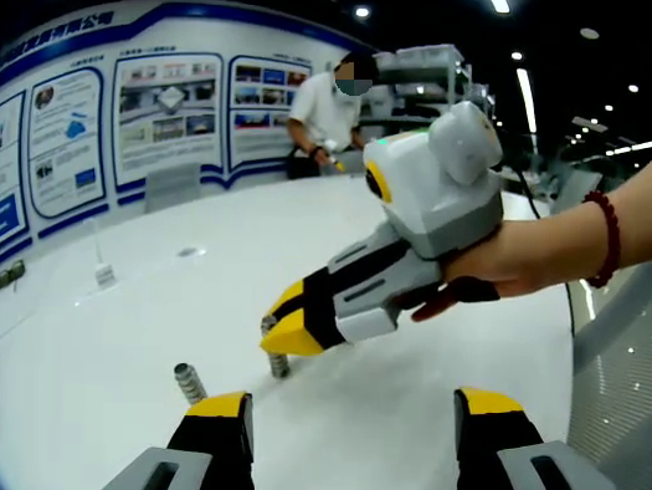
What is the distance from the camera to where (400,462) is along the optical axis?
0.400ft

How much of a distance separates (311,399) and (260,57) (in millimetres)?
2708

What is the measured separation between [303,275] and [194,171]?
1.532m

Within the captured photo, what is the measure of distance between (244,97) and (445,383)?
252.8 centimetres

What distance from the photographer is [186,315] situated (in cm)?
28.1

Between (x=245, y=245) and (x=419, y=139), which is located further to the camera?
(x=245, y=245)

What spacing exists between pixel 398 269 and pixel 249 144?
8.005 ft

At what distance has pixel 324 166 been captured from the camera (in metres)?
1.503

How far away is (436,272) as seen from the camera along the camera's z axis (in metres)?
0.130

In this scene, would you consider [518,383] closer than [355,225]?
Yes

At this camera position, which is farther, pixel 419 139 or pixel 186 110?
pixel 186 110

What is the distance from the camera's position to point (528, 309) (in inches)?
10.41

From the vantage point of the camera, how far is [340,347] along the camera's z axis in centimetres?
23.4

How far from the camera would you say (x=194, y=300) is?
1.021 feet

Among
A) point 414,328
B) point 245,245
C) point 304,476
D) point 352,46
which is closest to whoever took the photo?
point 304,476

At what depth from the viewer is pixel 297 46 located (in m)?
2.207

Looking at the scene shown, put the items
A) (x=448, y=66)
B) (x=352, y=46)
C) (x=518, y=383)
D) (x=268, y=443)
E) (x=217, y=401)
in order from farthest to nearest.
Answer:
(x=352, y=46)
(x=448, y=66)
(x=518, y=383)
(x=268, y=443)
(x=217, y=401)

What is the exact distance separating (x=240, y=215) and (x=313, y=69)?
2.553 metres

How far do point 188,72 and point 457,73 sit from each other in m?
2.384

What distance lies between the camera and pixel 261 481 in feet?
0.364

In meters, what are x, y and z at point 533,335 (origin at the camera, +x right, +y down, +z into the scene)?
(0.236, 0.098, 0.218)

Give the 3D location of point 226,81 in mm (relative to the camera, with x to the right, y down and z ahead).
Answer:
(-894, -1447, 1878)

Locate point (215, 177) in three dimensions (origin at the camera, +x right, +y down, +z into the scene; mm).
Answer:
(-977, -608, 2131)
